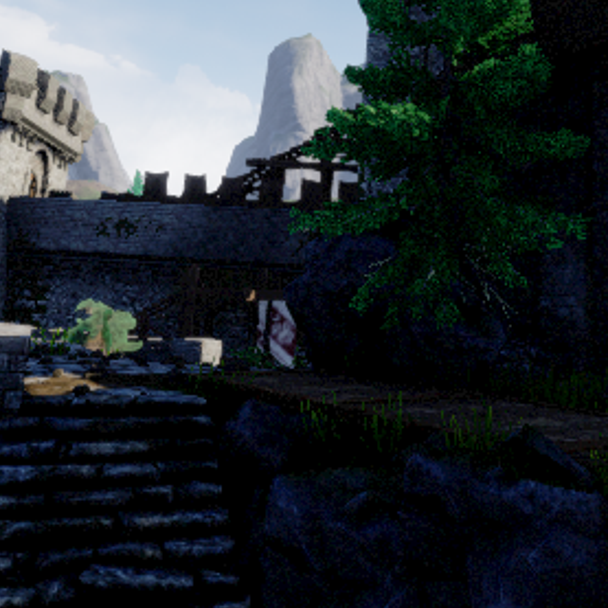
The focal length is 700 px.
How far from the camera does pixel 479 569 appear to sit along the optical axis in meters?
4.51

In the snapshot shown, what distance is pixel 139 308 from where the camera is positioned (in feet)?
117

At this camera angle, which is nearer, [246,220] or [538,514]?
[538,514]

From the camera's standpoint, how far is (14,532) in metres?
7.01

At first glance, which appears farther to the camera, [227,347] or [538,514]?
[227,347]

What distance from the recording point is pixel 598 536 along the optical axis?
4.16m

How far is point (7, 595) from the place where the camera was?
651cm

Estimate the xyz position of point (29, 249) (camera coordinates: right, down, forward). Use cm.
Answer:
(-1329, -304, 3591)

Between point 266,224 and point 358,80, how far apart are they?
882 inches

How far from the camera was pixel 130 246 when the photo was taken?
1382 inches

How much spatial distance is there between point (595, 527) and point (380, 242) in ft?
26.6

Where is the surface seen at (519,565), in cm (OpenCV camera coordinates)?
(124, 142, 430)

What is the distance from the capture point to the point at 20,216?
118ft

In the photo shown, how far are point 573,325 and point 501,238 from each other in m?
3.15

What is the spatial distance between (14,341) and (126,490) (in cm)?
202

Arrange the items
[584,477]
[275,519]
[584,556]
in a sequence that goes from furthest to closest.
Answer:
1. [275,519]
2. [584,477]
3. [584,556]

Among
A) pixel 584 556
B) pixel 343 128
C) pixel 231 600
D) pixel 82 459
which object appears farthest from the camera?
pixel 343 128

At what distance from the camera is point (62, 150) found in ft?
136

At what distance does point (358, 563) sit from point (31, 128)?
119 ft

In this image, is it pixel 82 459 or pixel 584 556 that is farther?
pixel 82 459

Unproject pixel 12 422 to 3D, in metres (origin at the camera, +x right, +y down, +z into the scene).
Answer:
(-2.98, 1.11, 8.01)

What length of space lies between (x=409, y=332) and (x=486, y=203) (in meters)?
2.35

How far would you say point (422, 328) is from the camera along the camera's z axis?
1087cm
